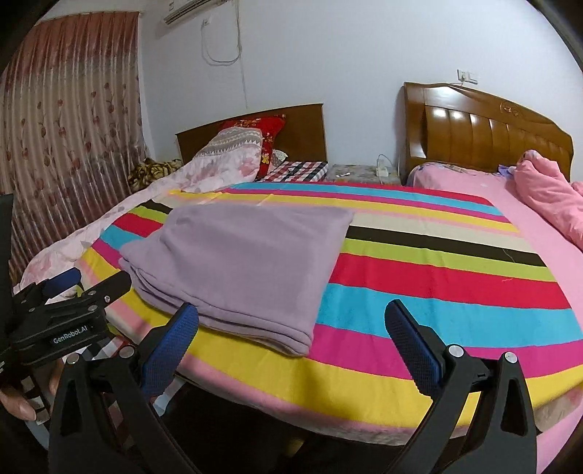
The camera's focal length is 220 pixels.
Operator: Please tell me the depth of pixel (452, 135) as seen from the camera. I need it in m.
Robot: 1.083
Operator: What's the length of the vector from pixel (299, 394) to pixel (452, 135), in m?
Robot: 1.633
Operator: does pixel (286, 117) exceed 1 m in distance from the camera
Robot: Yes
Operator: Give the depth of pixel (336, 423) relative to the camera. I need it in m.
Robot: 0.126
